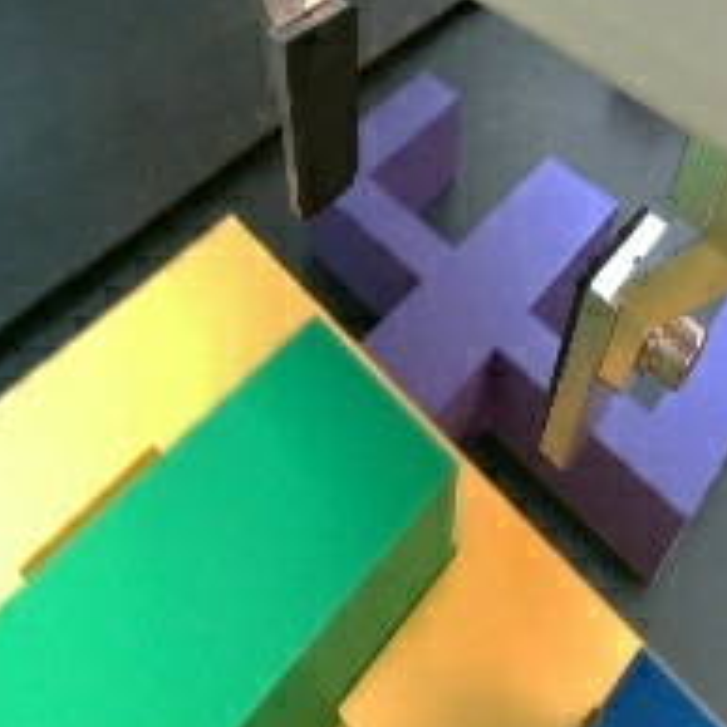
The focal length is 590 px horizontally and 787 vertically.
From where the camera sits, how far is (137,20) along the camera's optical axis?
24.3 cm

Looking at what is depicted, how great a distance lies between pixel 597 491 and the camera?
0.166 meters

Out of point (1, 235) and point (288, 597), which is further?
point (1, 235)

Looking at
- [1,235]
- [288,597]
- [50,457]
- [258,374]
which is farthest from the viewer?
[1,235]

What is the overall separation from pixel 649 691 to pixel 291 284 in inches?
4.34

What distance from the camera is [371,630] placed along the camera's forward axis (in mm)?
100

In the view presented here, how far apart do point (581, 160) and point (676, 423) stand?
0.131m

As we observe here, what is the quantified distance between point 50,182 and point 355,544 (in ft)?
0.633

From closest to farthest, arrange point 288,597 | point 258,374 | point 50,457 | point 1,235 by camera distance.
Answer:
point 288,597, point 258,374, point 50,457, point 1,235

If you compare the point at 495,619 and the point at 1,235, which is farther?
the point at 1,235

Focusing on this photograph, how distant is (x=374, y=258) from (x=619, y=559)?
0.108 meters

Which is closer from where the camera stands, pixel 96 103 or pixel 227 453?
pixel 227 453

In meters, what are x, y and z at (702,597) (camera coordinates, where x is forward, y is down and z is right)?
(0.162, 0.051, 0.098)

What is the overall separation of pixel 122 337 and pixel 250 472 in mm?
71

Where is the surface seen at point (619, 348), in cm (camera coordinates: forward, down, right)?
(10.5, -0.2, 4.7)

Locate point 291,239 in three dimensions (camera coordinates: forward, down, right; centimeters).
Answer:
(24.7, -3.8, -2.9)

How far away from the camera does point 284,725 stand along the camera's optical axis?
0.090m

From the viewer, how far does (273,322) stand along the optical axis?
0.151 meters

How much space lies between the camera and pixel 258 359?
145 mm

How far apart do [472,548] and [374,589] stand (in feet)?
0.104

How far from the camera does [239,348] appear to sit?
14.7cm

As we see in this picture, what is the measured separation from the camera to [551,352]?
0.171 metres

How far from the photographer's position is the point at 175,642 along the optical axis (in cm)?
8.5
